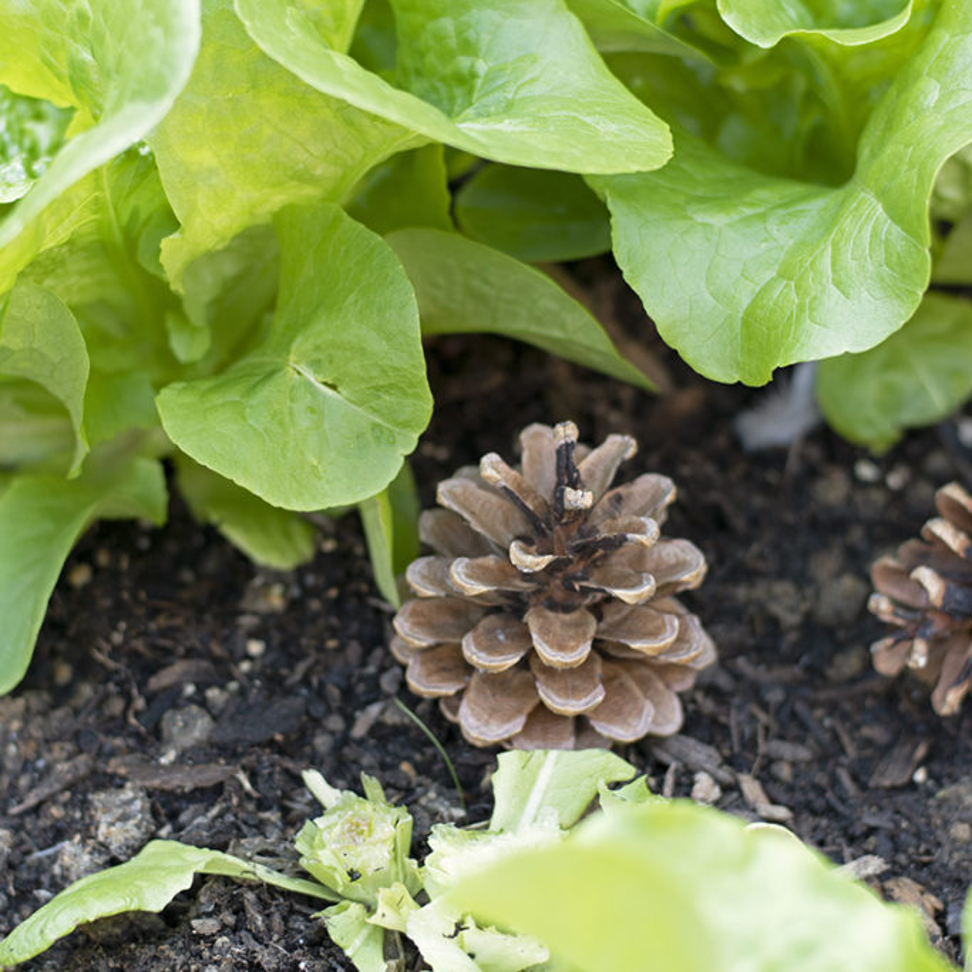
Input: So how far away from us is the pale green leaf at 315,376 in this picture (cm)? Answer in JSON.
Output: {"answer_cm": 38.4}
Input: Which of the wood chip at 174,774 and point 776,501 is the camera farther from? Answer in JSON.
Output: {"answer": "point 776,501"}
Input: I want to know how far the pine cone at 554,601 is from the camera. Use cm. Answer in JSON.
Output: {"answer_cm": 40.0}
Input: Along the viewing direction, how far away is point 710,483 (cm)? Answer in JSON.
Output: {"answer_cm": 48.2}
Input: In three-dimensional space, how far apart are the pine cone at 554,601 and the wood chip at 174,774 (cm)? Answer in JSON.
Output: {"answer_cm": 9.1}
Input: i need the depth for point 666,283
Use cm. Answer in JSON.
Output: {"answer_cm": 38.8}
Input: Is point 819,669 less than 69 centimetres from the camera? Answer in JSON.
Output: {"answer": true}
